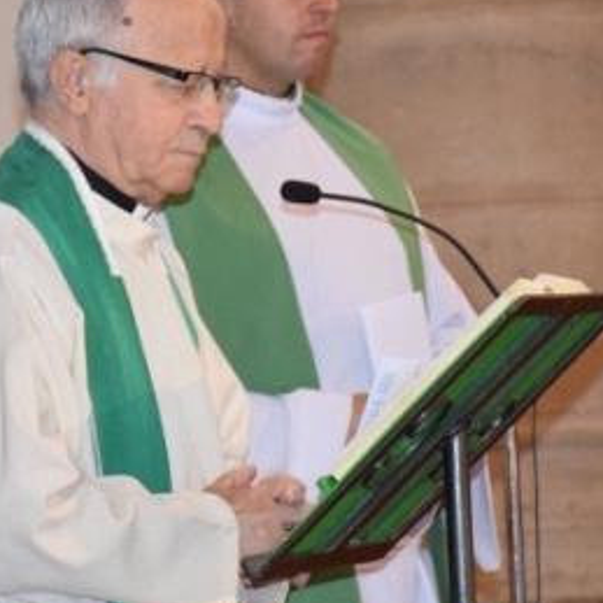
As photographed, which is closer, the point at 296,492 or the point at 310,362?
the point at 296,492

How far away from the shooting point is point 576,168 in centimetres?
1409

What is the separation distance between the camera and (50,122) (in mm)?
6908

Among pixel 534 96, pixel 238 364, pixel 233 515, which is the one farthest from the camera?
pixel 534 96

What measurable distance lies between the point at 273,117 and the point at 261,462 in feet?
2.95

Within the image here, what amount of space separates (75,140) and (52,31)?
0.45 feet

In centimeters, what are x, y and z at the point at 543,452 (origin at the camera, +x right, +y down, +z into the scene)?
(59, 37, 1423)

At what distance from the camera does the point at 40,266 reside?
21.8 ft

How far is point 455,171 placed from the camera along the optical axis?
14.0 metres

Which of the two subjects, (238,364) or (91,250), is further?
(238,364)

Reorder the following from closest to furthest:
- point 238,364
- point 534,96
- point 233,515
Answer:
point 233,515
point 238,364
point 534,96

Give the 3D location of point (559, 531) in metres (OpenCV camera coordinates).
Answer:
(0.62, 0.56, 14.10)

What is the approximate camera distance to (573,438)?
559 inches

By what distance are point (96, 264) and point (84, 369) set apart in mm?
162

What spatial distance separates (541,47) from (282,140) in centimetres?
466

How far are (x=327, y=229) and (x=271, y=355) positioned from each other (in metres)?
0.41

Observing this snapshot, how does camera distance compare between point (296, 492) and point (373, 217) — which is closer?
point (296, 492)

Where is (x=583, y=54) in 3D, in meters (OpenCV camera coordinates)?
(0.68, -0.60, 14.14)

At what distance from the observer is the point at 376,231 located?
9.54m

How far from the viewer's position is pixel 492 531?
957 cm

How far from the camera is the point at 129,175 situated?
6.88 metres

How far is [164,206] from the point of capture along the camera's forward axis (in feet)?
30.0

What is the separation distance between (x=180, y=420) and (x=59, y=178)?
318 mm
